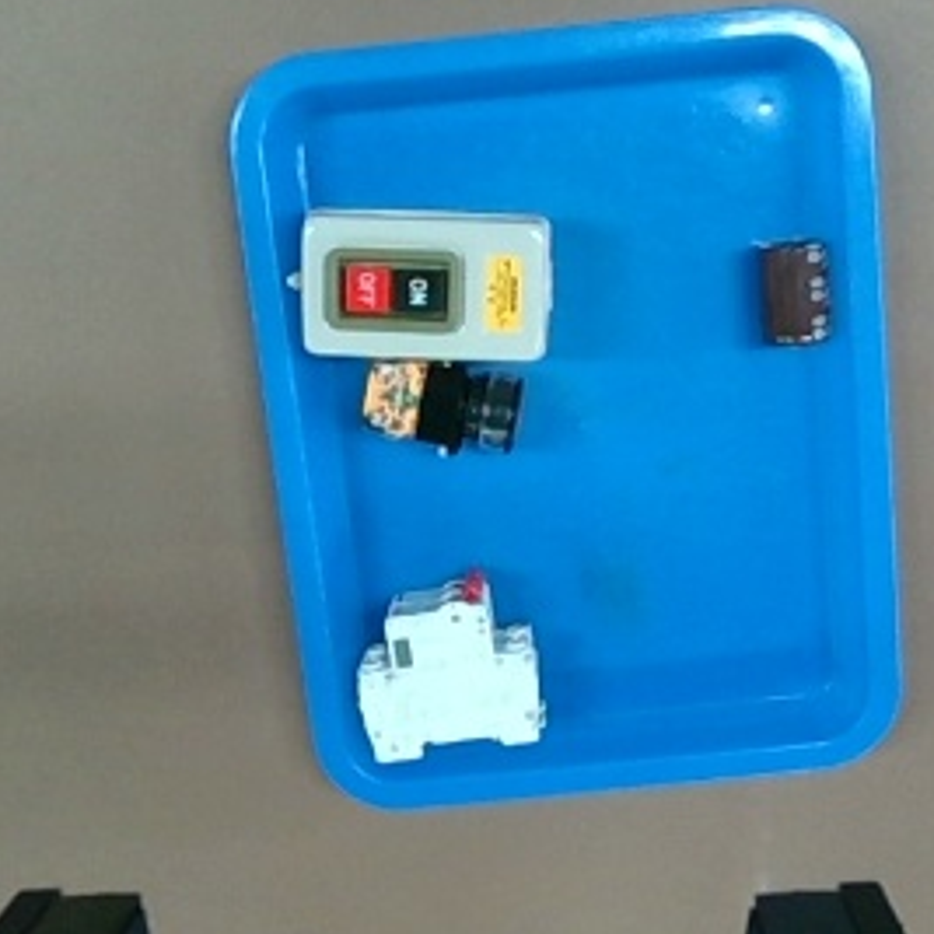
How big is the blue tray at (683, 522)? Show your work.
Real span ≈ 32.6 cm
Edges: (542, 33), (617, 785)
Span in pixels = √((617 − 542)² + (785 − 33)²) = 756 px
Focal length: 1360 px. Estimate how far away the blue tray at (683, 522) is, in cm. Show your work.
Depth = focal length × real span / span in pixels = 1360 × 32.6 / 756 = 58.6 cm
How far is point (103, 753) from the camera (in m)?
0.636
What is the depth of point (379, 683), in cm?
58.7
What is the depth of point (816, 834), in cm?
64.9
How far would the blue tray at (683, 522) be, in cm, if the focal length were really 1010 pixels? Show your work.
Depth = focal length × real span / span in pixels = 1010 × 32.6 / 756 = 43.6 cm
